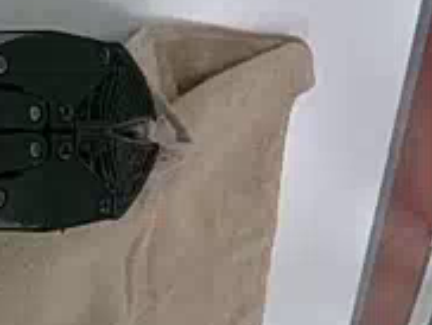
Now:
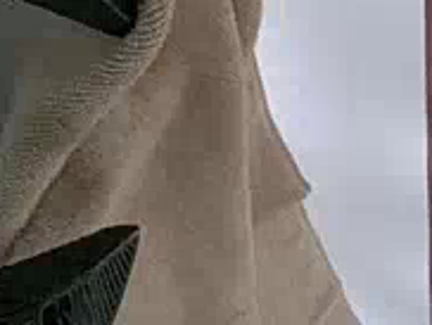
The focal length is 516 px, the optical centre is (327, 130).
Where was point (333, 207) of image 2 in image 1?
[279, 275]
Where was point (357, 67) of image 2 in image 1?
[325, 179]
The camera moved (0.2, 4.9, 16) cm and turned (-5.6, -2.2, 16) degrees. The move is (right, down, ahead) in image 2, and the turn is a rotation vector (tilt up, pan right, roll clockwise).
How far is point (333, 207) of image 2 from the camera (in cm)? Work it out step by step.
Match in image 1: (279, 275)
Lens distortion: small
Without the rotation = (279, 275) rotated by (5.6, 2.2, -16) degrees = (333, 227)
Shift in y = 227 - 207 = 20 px
Pixels from centre = 227 - 130 = 97 px
Depth = (focal length * move down - pixels from centre * move ahead) / shift = (516 * 4.9 - 97 * 16) / 20 = (2528.4 - 1552) / 20 = 976.4 / 20 = 48.8 cm
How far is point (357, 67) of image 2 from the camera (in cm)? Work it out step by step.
Match in image 1: (325, 179)
Lens distortion: small
Without the rotation = (325, 179) rotated by (5.6, 2.2, -16) degrees = (351, 125)
Shift in y = 125 - 67 = 58 px
Pixels from centre = 125 - 130 = -5 px
Depth = (focal length * move down - pixels from centre * move ahead) / shift = (516 * 4.9 - (-5) * 16) / 58 = (2528.4 - (-80)) / 58 = 2608.4 / 58 = 45.0 cm
